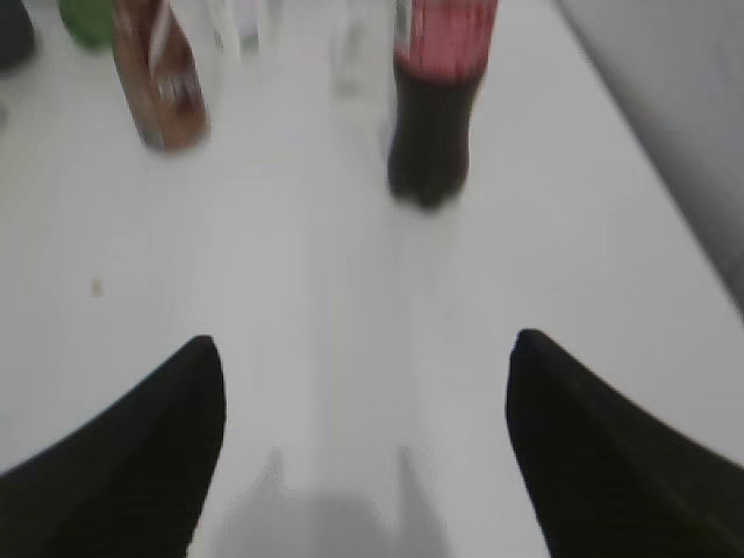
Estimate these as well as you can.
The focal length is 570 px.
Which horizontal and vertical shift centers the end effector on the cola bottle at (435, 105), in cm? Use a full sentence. The planar move that aligns the end effector with the cola bottle at (435, 105) is 4.7 cm right and 1.2 cm up.
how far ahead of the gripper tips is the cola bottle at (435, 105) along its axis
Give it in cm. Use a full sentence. To be level with the cola bottle at (435, 105), the gripper must still advance 26.7 cm.
